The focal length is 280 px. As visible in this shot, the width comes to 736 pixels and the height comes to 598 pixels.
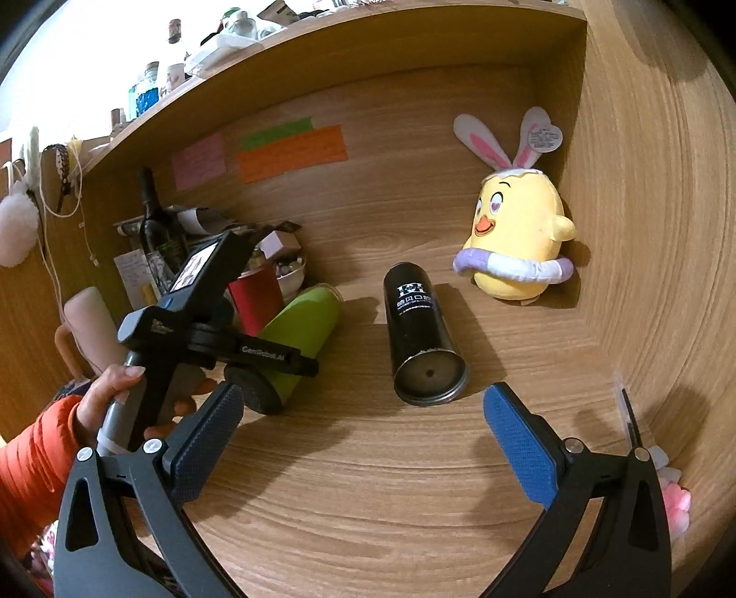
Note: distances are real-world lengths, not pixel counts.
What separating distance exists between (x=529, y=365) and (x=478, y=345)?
63 millimetres

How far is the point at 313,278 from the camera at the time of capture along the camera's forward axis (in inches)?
21.21

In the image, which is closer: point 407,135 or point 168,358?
point 168,358

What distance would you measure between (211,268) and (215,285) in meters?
0.013

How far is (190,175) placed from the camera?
0.472 meters

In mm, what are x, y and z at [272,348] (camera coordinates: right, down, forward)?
(-70, 34, 211)

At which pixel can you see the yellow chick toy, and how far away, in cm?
(517, 238), 28.2 cm

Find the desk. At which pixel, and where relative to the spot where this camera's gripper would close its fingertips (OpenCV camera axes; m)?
(368, 483), offset (0.003, 0.093, 0.048)

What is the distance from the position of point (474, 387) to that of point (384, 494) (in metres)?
0.128

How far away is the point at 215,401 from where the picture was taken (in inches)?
3.39

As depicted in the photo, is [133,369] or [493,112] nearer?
[133,369]

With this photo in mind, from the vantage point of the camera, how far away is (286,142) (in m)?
0.418

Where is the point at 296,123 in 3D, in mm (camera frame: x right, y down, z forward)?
(-110, -307, 397)

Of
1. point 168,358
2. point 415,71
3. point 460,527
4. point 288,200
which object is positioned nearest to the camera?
point 460,527

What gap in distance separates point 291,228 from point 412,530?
18.40 inches

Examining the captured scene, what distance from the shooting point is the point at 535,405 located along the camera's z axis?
0.662 ft

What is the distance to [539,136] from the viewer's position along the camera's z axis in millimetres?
274

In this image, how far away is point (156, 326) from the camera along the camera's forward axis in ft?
0.485

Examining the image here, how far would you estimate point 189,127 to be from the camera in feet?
1.075
